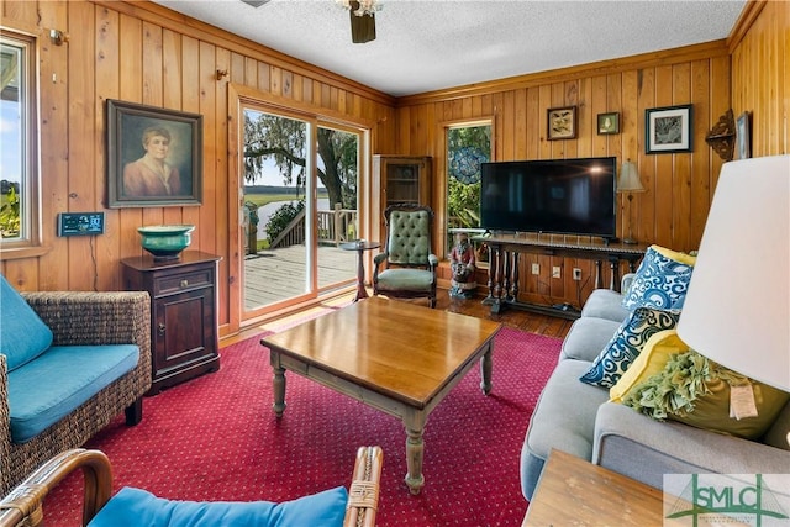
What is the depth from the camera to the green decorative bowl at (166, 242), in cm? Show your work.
Edges: (137, 230), (194, 229)
Physical size across the line of sight ~ 37.9 cm
Apparent size = sqrt((194 - 137)**2 + (230 - 229)**2) = 57 px
Focal length ~ 410 px
Depth = focal length * physical size / apparent size = 410 * 37.9 / 57 = 272.6 cm
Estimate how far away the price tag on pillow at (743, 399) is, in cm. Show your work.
Edges: (742, 384), (742, 419)
Physical size across the line of sight ~ 8.1 cm
Apparent size = 419 - 384 = 35 px
Depth = focal length * physical size / apparent size = 410 * 8.1 / 35 = 94.9 cm
